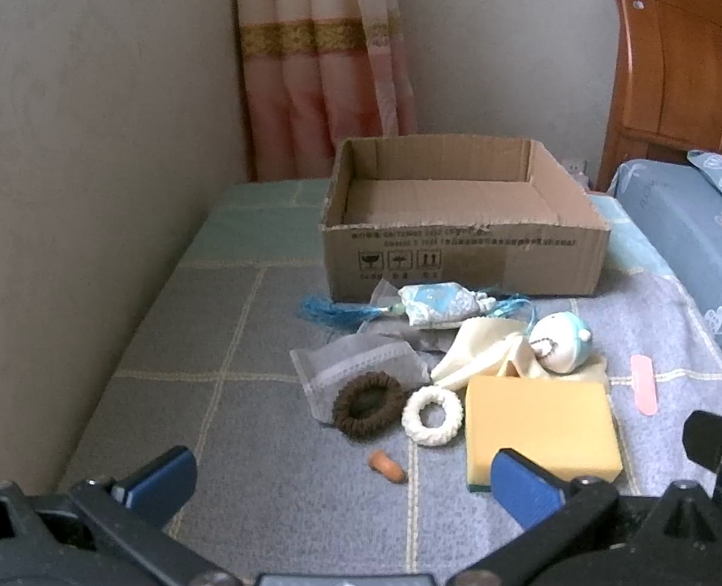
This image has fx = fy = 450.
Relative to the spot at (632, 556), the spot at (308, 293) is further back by 36.4 centimetres.
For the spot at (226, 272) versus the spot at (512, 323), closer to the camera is the spot at (512, 323).
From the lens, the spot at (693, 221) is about 78.0 centimetres away.
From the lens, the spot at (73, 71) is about 29.0 centimetres away.
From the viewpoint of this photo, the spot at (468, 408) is 27.2 centimetres away.
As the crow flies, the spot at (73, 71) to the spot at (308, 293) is 30.2 centimetres.
